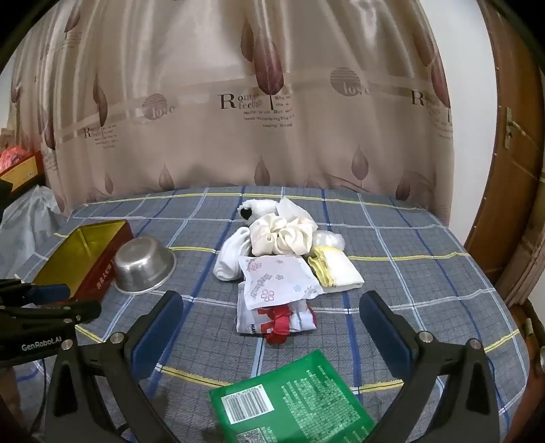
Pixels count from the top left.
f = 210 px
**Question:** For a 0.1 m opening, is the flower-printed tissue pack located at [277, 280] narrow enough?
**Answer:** Yes.

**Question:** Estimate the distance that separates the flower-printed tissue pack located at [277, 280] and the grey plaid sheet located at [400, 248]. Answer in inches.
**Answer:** The segment joining the flower-printed tissue pack located at [277, 280] and the grey plaid sheet located at [400, 248] has a length of 11.0 in.

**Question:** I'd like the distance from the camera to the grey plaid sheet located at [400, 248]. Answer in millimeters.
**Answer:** Along the camera's viewing axis, the grey plaid sheet located at [400, 248] is 352 mm out.

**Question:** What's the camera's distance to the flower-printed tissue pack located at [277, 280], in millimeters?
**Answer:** The flower-printed tissue pack located at [277, 280] lies at roughly 219 mm from the camera.

